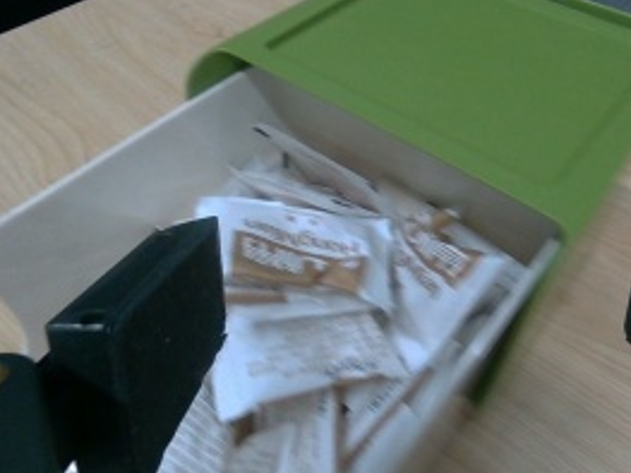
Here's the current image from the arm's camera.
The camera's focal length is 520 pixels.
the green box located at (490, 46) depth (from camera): 19.0 centimeters
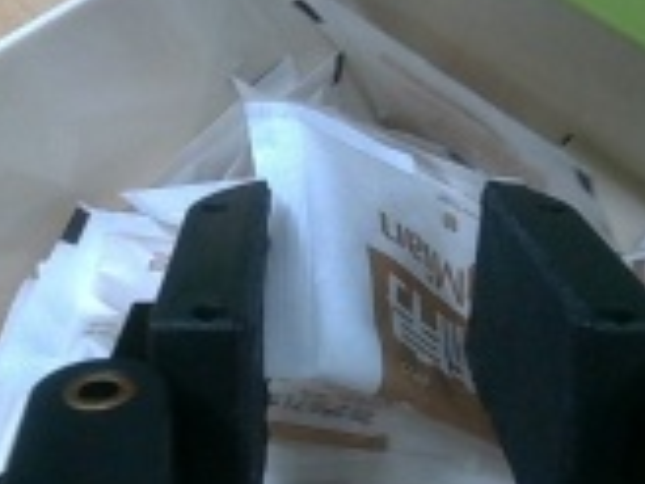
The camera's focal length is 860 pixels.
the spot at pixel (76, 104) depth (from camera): 13.9 centimeters
